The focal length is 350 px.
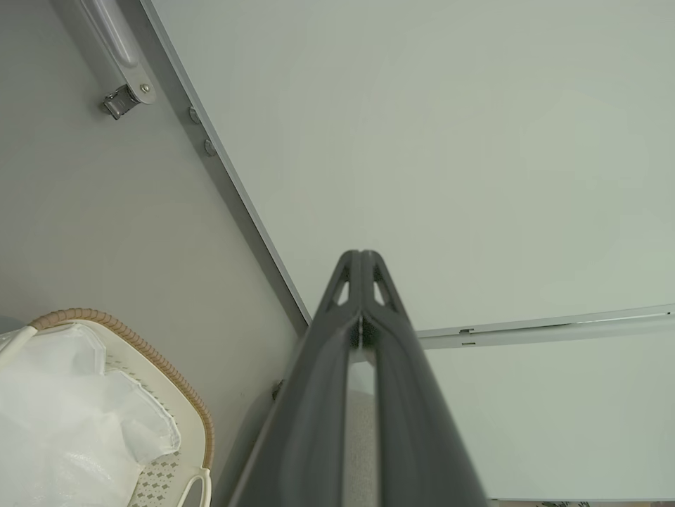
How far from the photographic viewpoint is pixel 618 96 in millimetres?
493

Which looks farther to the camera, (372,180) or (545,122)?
(372,180)

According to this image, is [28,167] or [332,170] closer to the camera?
[28,167]

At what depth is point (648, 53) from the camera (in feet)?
1.480

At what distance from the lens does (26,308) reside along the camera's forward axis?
1.379 feet

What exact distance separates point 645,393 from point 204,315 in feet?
3.756

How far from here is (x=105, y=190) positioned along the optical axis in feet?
1.766

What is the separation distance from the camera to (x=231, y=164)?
2.343ft

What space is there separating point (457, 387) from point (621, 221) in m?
0.632

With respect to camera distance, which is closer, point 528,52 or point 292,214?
point 528,52

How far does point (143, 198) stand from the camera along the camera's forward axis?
1.967 ft

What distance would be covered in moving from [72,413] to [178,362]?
0.216 m

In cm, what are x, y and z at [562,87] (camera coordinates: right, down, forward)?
(35.2, -26.0, 50.7)

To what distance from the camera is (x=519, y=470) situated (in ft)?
4.045

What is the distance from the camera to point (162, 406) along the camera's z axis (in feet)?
1.506

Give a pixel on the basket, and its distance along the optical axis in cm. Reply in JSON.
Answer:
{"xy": [182, 394], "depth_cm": 44.9}

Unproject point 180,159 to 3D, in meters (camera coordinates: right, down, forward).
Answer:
(-0.314, -0.189, 0.692)

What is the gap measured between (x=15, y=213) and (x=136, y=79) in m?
0.260
